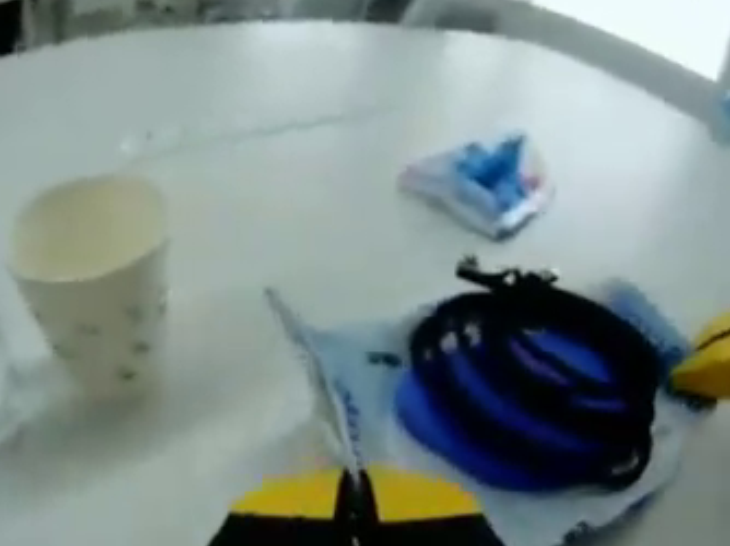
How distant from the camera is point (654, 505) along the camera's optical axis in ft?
0.577

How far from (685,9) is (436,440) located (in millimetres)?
2426

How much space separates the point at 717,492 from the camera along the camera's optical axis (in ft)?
0.598

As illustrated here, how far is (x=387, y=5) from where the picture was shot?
88.75 inches

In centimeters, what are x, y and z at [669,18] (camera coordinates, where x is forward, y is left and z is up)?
(162.7, -147.8, 121.5)

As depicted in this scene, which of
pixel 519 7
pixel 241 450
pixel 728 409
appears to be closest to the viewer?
pixel 241 450

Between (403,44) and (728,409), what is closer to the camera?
(728,409)

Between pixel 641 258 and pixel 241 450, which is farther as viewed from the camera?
pixel 641 258

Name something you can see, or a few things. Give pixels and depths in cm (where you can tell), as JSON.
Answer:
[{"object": "blue-and-white plastic bag", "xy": [589, 501], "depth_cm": 15.0}, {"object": "small blue packet", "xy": [481, 177]}, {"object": "coiled black cable", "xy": [530, 381]}, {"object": "white round table", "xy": [245, 129], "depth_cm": 42.3}, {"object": "paper cup", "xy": [99, 282], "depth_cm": 13.0}]

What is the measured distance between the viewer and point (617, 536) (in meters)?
0.162

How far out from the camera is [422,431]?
0.159 metres

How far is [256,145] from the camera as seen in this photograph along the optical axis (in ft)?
1.306

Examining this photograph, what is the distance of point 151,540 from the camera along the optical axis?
0.442ft

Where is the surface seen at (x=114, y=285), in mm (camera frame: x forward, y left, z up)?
(136, 81, -4)

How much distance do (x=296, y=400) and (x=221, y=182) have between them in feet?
0.665

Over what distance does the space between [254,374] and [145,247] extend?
0.273ft

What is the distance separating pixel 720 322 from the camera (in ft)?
0.588

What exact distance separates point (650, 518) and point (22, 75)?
33.42 inches
